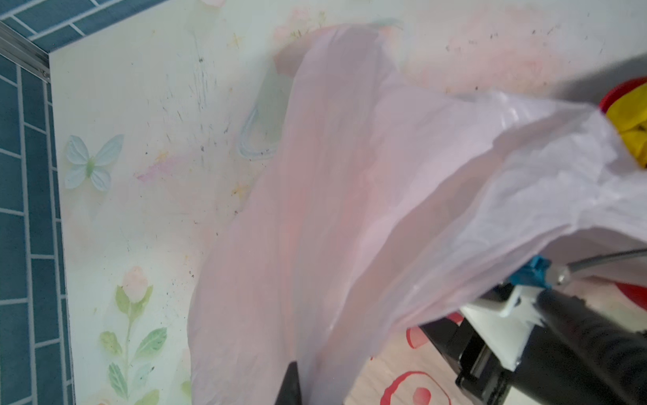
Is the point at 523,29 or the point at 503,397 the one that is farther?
the point at 523,29

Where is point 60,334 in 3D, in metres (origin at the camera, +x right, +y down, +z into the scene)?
(-0.428, 0.199, 0.387)

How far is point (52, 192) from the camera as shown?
0.44 meters

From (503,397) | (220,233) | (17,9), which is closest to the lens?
(503,397)

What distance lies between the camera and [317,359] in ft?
0.28

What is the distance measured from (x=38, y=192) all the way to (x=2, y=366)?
25.0 centimetres

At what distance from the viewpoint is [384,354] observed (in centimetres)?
30.4

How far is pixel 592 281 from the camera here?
300 millimetres

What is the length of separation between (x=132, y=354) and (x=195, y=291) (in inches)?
5.02

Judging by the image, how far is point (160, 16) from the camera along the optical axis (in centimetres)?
44.0

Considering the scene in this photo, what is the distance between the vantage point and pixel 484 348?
173mm

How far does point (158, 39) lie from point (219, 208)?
294 mm

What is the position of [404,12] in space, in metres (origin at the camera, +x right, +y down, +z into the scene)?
(0.109, -0.243, 0.393)

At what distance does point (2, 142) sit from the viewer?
0.39 metres

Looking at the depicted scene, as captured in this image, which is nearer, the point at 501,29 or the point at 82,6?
the point at 501,29

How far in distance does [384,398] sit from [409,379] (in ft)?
0.12

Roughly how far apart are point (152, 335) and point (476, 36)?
568 millimetres

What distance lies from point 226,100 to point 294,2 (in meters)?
0.17

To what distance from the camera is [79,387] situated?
1.088ft

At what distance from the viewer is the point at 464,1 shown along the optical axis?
1.268 feet

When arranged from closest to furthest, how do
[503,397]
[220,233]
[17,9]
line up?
[503,397], [220,233], [17,9]

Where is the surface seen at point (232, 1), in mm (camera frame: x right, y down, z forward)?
(-148, -295, 430)

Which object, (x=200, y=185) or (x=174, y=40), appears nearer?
(x=200, y=185)
